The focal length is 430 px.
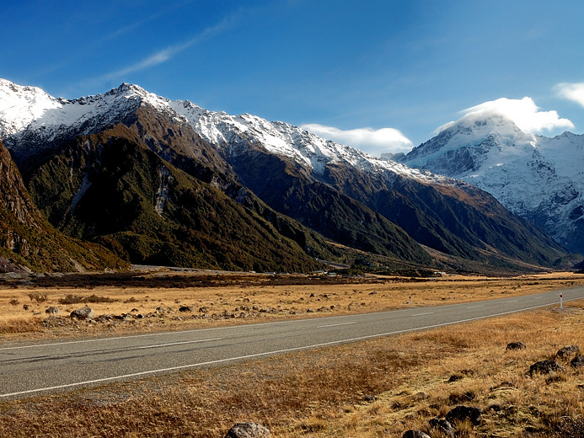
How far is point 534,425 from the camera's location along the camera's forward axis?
7.73 metres

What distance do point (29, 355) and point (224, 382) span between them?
8994mm

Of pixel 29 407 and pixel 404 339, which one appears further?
pixel 404 339

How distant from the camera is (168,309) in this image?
121ft

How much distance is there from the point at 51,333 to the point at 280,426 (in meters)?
18.3

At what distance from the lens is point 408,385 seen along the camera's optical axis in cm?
1193

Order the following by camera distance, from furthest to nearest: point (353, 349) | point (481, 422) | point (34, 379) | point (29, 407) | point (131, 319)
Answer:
point (131, 319)
point (353, 349)
point (34, 379)
point (29, 407)
point (481, 422)

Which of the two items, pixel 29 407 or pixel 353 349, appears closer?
pixel 29 407

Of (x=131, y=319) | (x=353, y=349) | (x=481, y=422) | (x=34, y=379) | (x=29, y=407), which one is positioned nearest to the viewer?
(x=481, y=422)

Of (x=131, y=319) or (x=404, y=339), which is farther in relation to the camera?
(x=131, y=319)

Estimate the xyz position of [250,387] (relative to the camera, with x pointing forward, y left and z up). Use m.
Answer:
(11.87, 1.08, -4.54)

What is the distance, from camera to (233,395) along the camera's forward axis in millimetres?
11153

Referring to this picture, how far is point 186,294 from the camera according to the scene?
67.9 meters

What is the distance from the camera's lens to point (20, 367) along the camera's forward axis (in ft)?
48.4

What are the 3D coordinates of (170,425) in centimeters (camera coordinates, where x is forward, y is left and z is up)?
(923, 247, -427)

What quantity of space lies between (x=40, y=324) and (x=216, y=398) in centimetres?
1890

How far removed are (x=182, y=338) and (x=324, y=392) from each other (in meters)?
11.5

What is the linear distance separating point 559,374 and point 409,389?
12.9 feet

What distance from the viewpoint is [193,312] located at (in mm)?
33739

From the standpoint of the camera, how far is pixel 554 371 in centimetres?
1123

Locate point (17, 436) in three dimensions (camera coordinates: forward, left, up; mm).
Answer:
(8749, 5208, -4158)

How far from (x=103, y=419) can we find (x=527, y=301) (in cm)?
4701

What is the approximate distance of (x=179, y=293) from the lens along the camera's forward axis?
69.2 m
